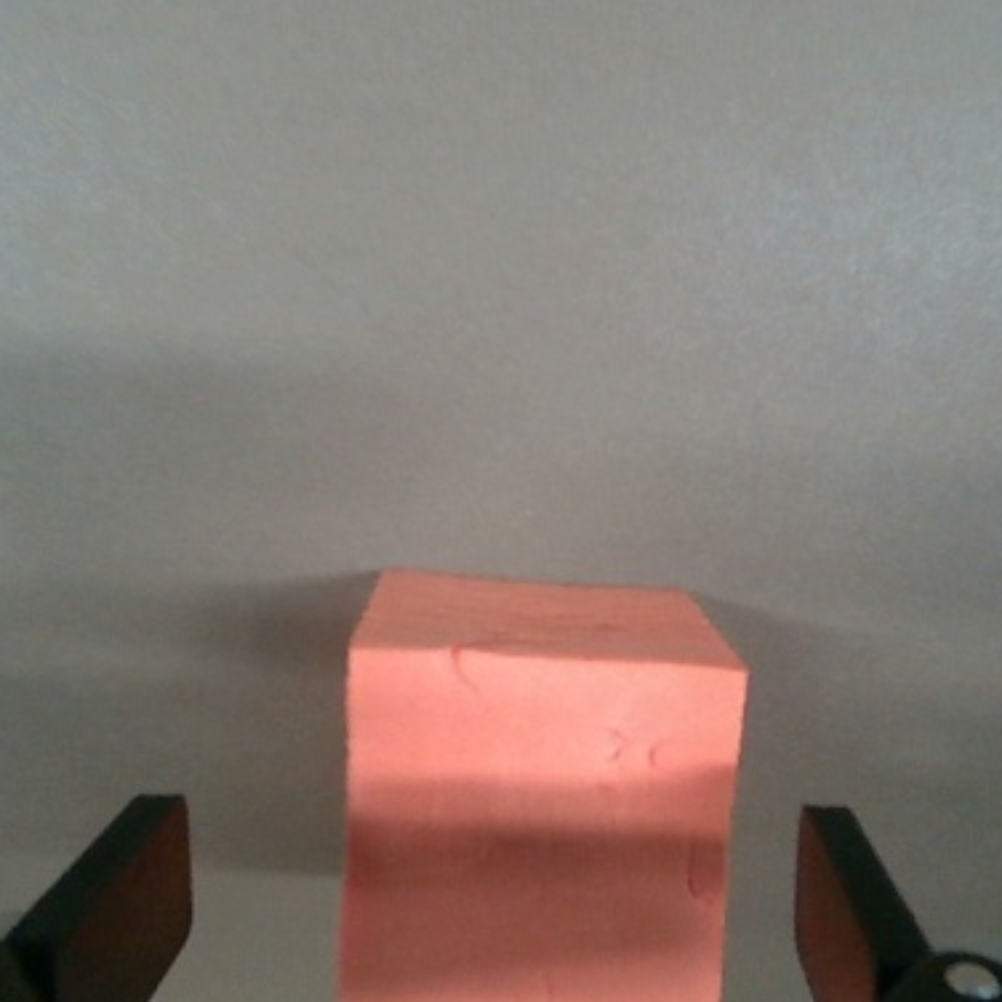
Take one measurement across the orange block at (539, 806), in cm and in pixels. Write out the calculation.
Physical span ~ 5.5 cm
Edges: (347, 791), (730, 821)
Span in the image = sqrt((730 - 347)**2 + (821 - 791)**2) = 384 px
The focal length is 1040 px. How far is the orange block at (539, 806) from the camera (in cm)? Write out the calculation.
Depth = focal length * physical span / span in the image = 1040 * 5.5 / 384 = 14.9 cm
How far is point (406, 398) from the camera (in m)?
0.203
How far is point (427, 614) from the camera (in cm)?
17.1
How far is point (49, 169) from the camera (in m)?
0.193
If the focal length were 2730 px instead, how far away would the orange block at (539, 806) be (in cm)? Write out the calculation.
Depth = focal length * physical span / span in the image = 2730 * 5.5 / 384 = 39.1 cm
